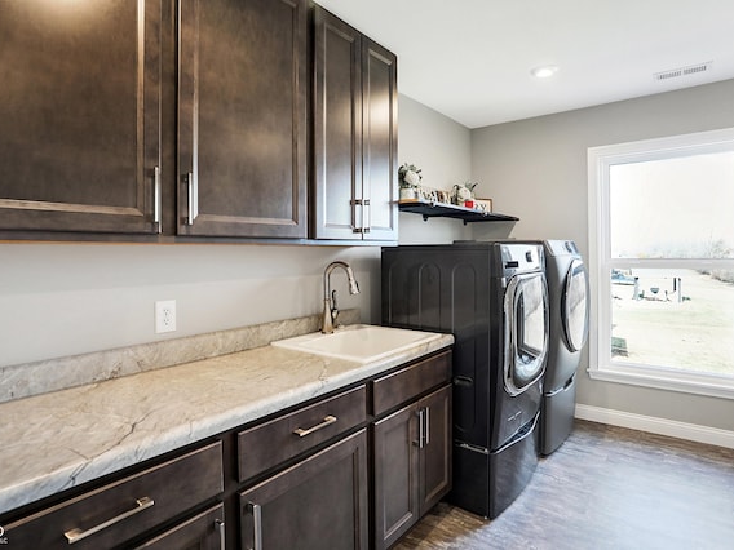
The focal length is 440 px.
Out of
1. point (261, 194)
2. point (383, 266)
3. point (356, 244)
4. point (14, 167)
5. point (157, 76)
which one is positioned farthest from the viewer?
point (383, 266)

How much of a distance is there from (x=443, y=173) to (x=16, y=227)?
2.95 m

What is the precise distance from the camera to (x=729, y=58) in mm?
2503

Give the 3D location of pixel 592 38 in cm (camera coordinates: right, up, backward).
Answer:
(118, 123, -225)

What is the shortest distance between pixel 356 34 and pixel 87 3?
1.23 m

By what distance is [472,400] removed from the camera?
225 cm

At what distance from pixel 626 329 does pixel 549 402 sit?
1.07 meters

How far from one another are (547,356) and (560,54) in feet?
5.81

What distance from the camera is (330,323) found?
231 cm

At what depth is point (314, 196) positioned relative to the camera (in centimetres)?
184

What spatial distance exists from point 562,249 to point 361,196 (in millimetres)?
1547

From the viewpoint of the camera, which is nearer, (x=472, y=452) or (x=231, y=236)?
(x=231, y=236)

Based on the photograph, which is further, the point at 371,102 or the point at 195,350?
the point at 371,102

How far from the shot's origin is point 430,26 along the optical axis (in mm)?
2151

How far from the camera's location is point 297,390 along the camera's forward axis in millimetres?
1395

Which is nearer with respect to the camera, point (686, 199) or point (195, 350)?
point (195, 350)

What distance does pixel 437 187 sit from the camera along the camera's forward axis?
3.45m

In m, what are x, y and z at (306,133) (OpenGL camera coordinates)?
(-0.25, 0.58, -1.82)

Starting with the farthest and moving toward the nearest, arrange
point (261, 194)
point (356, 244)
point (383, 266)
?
point (383, 266) → point (356, 244) → point (261, 194)

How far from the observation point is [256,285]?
2.08 m

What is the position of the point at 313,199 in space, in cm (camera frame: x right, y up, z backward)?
(-22, 31, -184)

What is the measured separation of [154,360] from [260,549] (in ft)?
2.52

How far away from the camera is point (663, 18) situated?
207 cm
